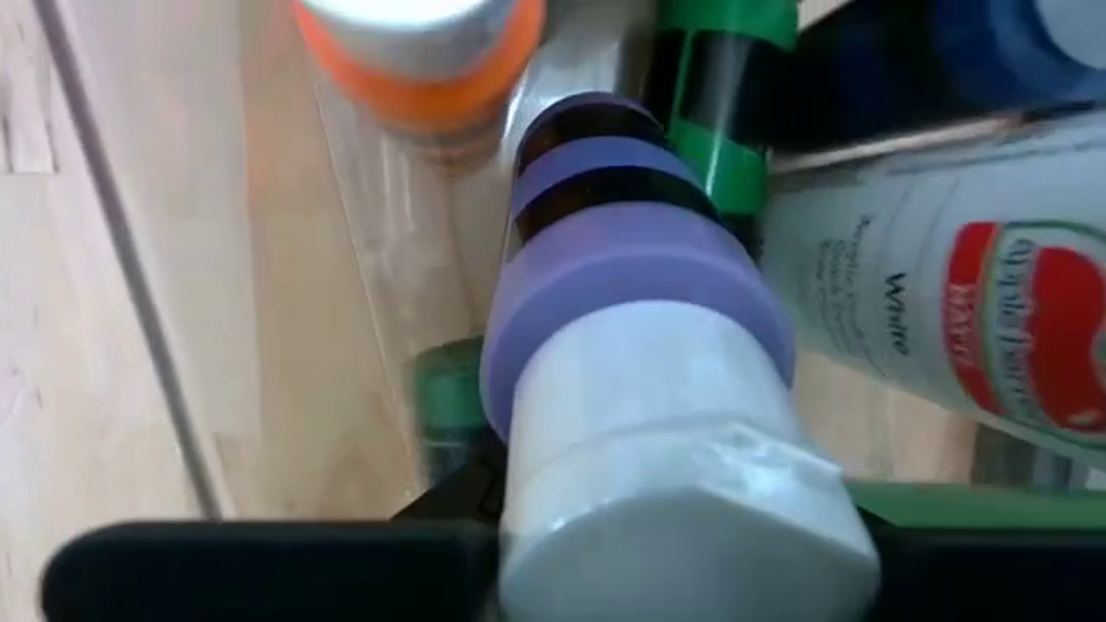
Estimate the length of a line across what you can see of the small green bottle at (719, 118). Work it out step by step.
Physical size ≈ 2.8 cm
Edges: (647, 107), (770, 127)
Size in the image = √((770 - 647)² + (127 - 107)²) = 125 px
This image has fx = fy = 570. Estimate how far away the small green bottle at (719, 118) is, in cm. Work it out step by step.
Distance from the camera = focal length × physical size / size in the image = 570 × 2.8 / 125 = 12.8 cm
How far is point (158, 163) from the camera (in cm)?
14.8
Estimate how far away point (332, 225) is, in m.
0.16
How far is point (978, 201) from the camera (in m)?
0.09
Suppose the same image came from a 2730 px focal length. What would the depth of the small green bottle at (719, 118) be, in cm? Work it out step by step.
Distance from the camera = focal length × physical size / size in the image = 2730 × 2.8 / 125 = 61.2 cm
